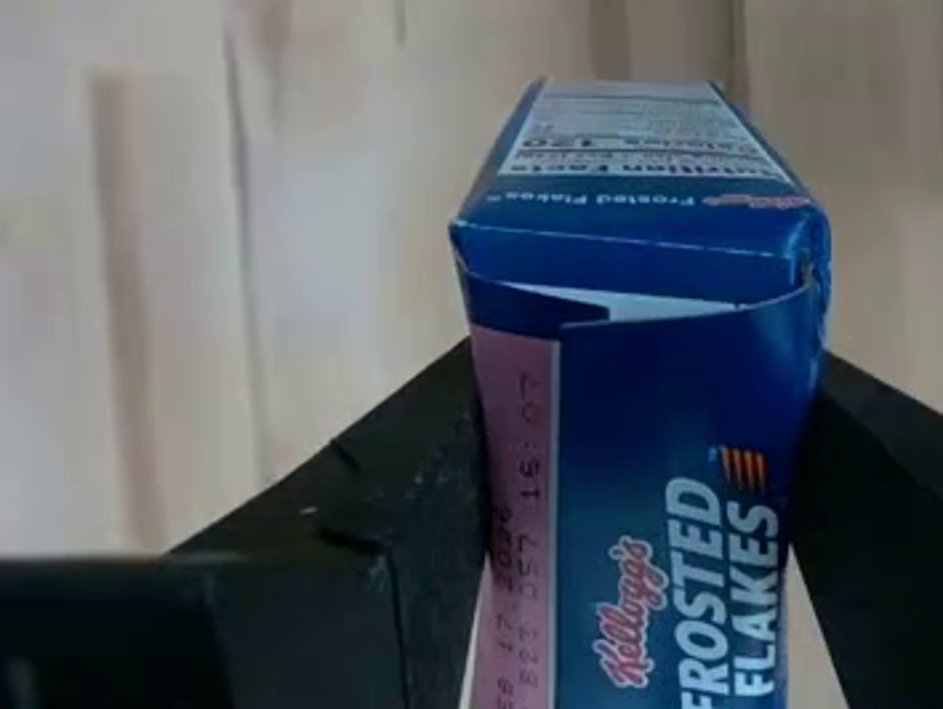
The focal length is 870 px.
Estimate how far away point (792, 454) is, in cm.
8.7
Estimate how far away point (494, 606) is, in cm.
9.1
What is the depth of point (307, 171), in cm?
28.3
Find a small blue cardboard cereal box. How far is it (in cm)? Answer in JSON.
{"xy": [637, 230], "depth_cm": 8.6}
